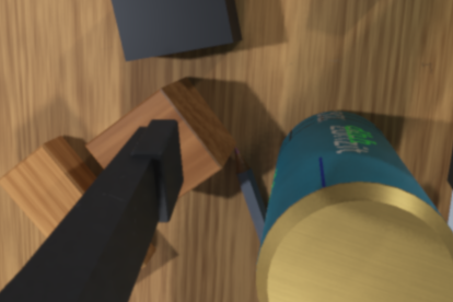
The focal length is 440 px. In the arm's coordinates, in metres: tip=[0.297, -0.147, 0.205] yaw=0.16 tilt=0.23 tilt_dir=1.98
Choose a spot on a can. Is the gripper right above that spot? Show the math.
Can: pixel (355, 251)
Where the gripper would land: (309, 81)
Error right in the image ≈ 0.013 m
Error up in the image ≈ -0.035 m
Image right, in the arm's axes = (cos(yaw), sin(yaw)) = (cos(0.16), sin(0.16)) = (0.987, 0.159)
Image up, in the arm's axes = (-sin(yaw), cos(yaw)) = (-0.159, 0.987)
Move = error right * image right + error up * image up = 0.013 * (0.987, 0.159) + (-0.035) * (-0.159, 0.987) = (0.018, -0.032) m
Goal = tip + move = (0.297, -0.147) + (0.018, -0.032) = (0.315, -0.179) m
Distance to move = sqrt(0.018^2 + (-0.032)^2) = 0.037 m
Lined up (within 0.02 m)? 0.037 >= 0.02, so no
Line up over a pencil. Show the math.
Pencil: pixel (251, 193)
Where the gripper would land: (309, 81)
Error right in the image ≈ -0.032 m
Error up in the image ≈ -0.063 m
Image right, in the arm's axes = (cos(yaw), sin(yaw)) = (cos(0.16), sin(0.16)) = (0.987, 0.159)
Image up, in the arm's axes = (-sin(yaw), cos(yaw)) = (-0.159, 0.987)
Move = error right * image right + error up * image up = -0.032 * (0.987, 0.159) + (-0.063) * (-0.159, 0.987) = (-0.022, -0.067) m
Goal = tip + move = (0.297, -0.147) + (-0.022, -0.067) = (0.275, -0.214) m
Distance to move = sqrt((-0.022)^2 + (-0.067)^2) = 0.071 m
Lined up before moving (within 0.02 m)? 0.071 >= 0.02, so no
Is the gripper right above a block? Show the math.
Block: pixel (194, 126)
Where the gripper would land: (309, 81)
Error right in the image ≈ -0.055 m
Error up in the image ≈ -0.016 m
Image right, in the arm's axes = (cos(yaw), sin(yaw)) = (cos(0.16), sin(0.16)) = (0.987, 0.159)
Image up, in the arm's axes = (-sin(yaw), cos(yaw)) = (-0.159, 0.987)
Move = error right * image right + error up * image up = -0.055 * (0.987, 0.159) + (-0.016) * (-0.159, 0.987) = (-0.052, -0.025) m
Goal = tip + move = (0.297, -0.147) + (-0.052, -0.025) = (0.245, -0.172) m
Distance to move = sqrt((-0.052)^2 + (-0.025)^2) = 0.058 m
Lined up (within 0.02 m)? 0.058 >= 0.02, so no
